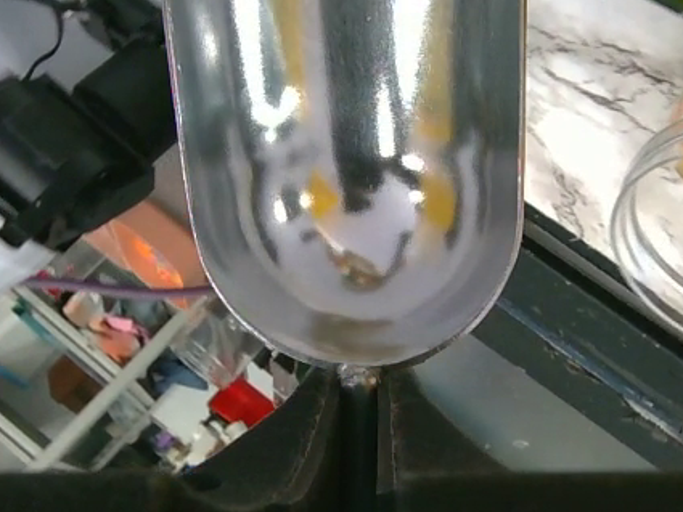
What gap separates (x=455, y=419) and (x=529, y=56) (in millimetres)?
448

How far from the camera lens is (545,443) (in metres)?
0.51

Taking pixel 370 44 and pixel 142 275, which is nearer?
pixel 370 44

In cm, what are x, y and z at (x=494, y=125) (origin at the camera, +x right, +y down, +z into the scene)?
(2.6, -2.2, 10.6)

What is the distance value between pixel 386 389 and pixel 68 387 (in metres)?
2.17

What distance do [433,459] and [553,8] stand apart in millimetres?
186

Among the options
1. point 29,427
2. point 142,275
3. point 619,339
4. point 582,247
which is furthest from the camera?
point 29,427

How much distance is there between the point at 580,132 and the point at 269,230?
0.577 ft

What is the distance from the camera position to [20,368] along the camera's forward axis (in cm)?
204.8

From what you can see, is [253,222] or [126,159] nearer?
[253,222]

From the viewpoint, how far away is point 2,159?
1.104 ft

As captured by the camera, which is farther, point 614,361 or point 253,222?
point 614,361

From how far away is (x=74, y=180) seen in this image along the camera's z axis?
34.2 centimetres

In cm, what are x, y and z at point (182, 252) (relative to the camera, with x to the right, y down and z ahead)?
(-17.0, -0.3, 69.5)

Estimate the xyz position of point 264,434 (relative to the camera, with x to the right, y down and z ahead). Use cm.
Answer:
(-1.1, 2.5, 9.1)

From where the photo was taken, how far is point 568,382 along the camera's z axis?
40.1 centimetres

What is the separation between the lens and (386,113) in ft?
0.34

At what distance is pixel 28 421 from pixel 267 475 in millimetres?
2258

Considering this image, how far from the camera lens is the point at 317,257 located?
0.11 m

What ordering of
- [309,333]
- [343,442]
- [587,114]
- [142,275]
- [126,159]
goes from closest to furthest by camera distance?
[343,442], [309,333], [587,114], [126,159], [142,275]

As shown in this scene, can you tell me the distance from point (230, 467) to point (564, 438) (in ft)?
1.50

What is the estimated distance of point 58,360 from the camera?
2068 millimetres

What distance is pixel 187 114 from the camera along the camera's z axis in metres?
0.11
